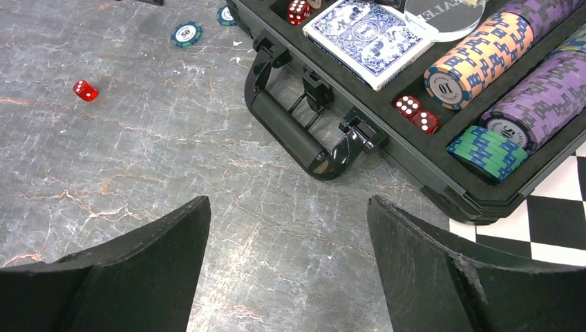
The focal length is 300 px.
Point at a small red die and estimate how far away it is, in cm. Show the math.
Position in the image: (423, 120)
Endpoints: (417, 114), (436, 129)
Size in pixels = √((436 - 417)² + (129 - 114)²) = 24 px
Real size ≈ 1.8 cm
Depth = focal length × real size / size in pixels = 300 × 1.8 / 24 = 22.5 cm
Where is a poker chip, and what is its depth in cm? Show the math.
Position in the image: (186, 34)
Endpoints: (171, 39), (201, 30)
Size in pixels = √((201 - 171)² + (39 - 30)²) = 31 px
Real size ≈ 3.9 cm
Depth = focal length × real size / size in pixels = 300 × 3.9 / 31 = 37.7 cm
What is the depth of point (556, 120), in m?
0.19
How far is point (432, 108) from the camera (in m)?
0.24
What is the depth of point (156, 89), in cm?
34.4
